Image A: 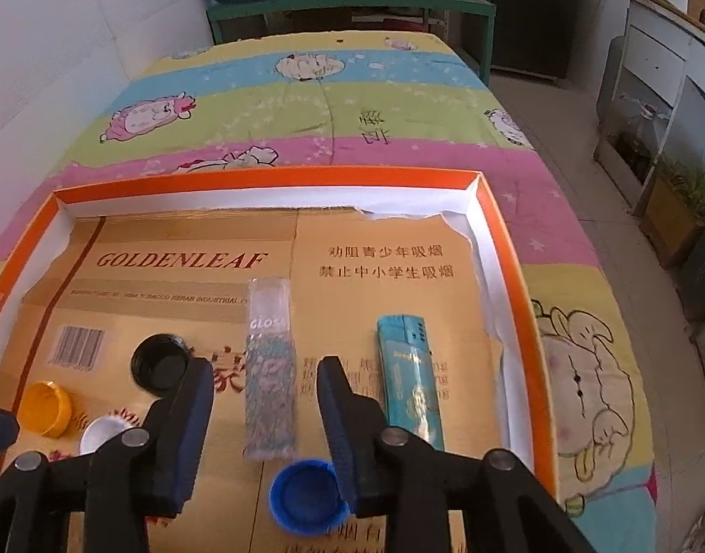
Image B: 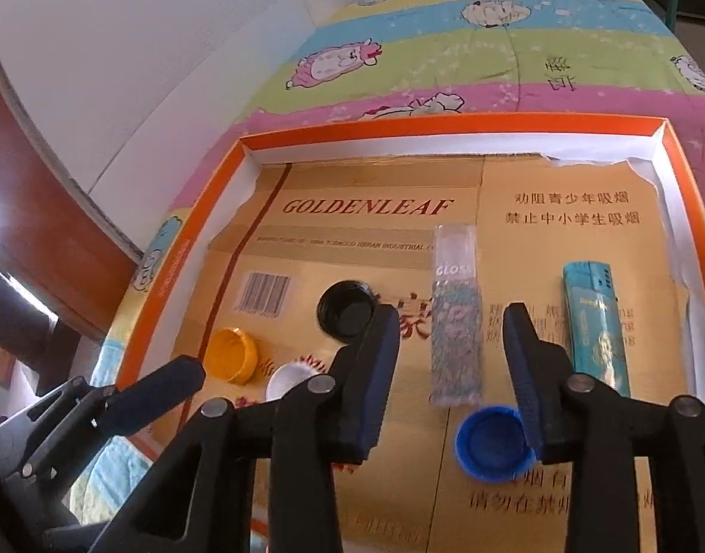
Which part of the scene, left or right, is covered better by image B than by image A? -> left
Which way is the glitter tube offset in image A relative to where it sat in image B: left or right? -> left
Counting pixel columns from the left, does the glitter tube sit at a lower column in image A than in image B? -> yes
